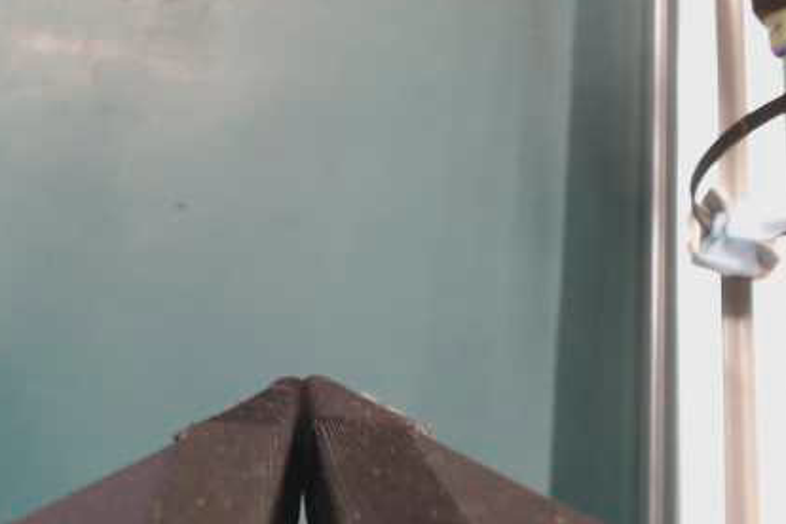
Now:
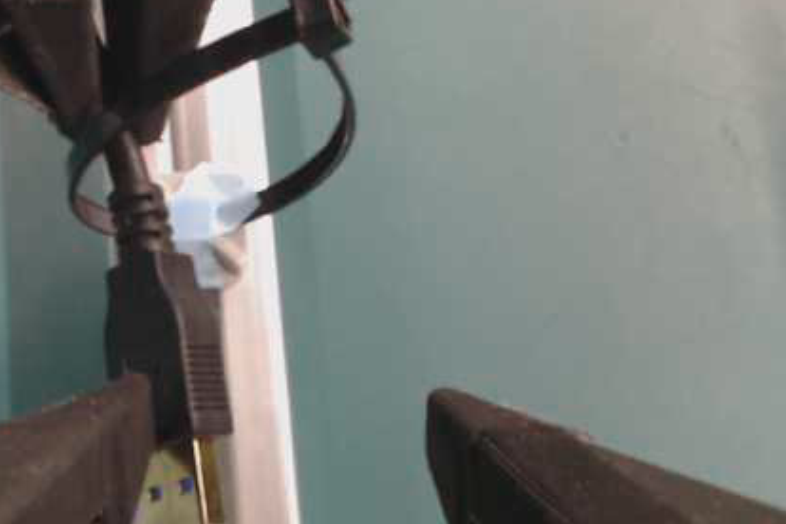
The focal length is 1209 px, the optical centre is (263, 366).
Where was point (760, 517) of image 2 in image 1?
on the gripper
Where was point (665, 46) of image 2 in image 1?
out of view
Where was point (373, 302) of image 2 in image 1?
out of view
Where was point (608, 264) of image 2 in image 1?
out of view
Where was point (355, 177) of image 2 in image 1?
out of view
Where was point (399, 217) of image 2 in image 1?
out of view
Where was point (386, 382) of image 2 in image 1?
out of view
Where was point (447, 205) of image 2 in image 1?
out of view
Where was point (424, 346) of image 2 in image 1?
out of view
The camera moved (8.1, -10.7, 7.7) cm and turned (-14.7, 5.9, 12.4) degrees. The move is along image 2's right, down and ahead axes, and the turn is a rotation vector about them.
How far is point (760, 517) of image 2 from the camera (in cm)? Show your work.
In image 1: it moves with the camera, so can't triangulate
Depth ≈ 9.2 cm
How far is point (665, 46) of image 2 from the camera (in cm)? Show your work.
In image 1: out of view, so can't triangulate
Depth ≈ 26.5 cm
